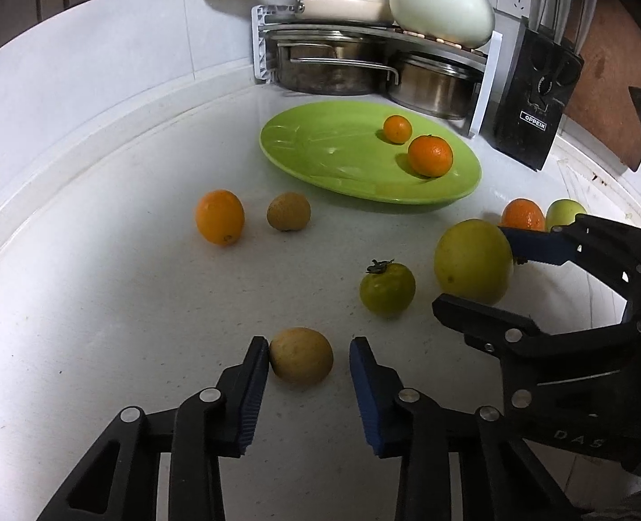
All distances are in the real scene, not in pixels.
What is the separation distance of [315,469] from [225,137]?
0.32 m

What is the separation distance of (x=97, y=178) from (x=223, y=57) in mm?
306

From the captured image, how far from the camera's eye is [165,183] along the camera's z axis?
0.22 metres

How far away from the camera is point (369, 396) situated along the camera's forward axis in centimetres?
7.9

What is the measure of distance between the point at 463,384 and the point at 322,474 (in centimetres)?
8.3

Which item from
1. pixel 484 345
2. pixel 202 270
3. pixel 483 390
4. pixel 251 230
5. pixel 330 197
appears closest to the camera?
pixel 484 345

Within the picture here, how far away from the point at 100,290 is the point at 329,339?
0.16m

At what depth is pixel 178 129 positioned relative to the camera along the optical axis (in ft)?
1.02

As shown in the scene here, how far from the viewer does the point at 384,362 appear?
128 millimetres

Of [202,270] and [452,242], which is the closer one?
[452,242]

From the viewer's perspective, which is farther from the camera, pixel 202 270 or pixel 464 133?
pixel 464 133

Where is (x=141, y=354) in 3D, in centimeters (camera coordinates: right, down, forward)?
(-9.7, 5.0, 12.1)

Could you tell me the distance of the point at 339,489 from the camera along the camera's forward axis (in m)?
0.09

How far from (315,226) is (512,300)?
0.484ft

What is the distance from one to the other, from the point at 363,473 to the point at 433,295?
106 mm

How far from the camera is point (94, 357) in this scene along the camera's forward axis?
0.374 ft

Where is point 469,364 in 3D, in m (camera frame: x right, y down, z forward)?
(0.081, 0.055, 0.126)

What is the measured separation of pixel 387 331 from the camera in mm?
139

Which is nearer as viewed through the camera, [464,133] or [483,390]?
[483,390]

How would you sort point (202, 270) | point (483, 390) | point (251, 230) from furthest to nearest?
point (251, 230) → point (202, 270) → point (483, 390)

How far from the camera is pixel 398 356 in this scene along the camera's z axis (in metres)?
0.13

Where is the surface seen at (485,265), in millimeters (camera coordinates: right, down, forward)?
(82, 2, 119)

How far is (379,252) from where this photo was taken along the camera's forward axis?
0.571ft
